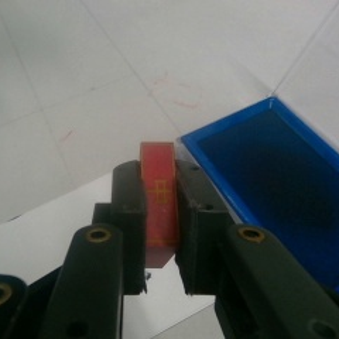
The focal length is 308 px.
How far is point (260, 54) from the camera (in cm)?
28.3
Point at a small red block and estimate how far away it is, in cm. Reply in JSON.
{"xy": [158, 194], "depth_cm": 9.4}
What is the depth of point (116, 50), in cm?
30.5
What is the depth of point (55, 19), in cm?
34.3
